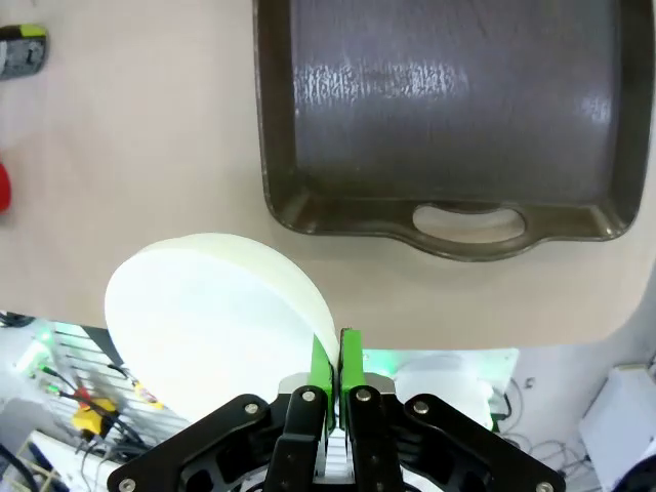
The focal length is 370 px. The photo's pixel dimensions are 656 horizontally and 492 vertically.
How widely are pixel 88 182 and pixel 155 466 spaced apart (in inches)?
11.54

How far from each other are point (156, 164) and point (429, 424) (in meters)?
0.270

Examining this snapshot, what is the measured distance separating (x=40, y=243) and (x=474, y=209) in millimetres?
423

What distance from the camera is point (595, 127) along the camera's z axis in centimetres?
21.9

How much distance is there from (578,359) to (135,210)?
1.836 m

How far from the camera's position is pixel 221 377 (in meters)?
0.165

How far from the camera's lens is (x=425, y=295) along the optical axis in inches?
11.86

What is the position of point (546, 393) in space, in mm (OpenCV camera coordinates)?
(1079, 680, 1530)

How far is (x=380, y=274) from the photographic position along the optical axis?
295mm

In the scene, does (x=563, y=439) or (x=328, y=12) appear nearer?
(x=328, y=12)

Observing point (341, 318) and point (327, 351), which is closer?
point (327, 351)

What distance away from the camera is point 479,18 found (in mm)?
198

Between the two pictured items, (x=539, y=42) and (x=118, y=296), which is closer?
(x=118, y=296)

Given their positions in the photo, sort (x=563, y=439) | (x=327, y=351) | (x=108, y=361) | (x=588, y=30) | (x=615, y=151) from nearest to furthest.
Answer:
(x=327, y=351), (x=588, y=30), (x=615, y=151), (x=108, y=361), (x=563, y=439)

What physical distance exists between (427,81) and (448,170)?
6.4 cm

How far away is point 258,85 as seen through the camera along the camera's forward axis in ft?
0.692

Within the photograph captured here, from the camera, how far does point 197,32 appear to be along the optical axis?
22.1cm

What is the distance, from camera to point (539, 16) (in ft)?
0.621

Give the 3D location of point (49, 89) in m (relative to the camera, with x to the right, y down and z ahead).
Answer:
(-0.252, -0.150, 0.242)

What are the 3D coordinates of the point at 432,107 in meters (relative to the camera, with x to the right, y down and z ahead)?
(0.069, -0.100, 0.230)

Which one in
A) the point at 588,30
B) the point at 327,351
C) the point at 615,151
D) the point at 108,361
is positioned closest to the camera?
the point at 327,351

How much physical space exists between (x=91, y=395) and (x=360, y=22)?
809 millimetres

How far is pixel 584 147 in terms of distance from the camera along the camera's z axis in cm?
22.7
